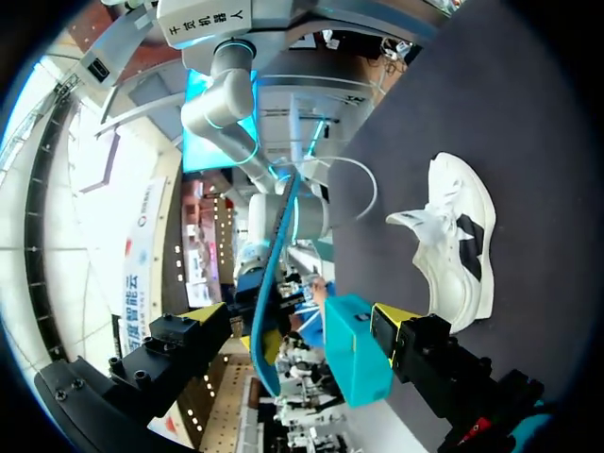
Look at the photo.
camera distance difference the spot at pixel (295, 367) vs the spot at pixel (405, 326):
15.0 feet
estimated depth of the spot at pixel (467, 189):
0.7 feet
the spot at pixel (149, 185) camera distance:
16.1 feet
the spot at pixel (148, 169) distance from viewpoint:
15.8 feet
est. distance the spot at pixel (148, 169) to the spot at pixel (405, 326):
23.4 feet
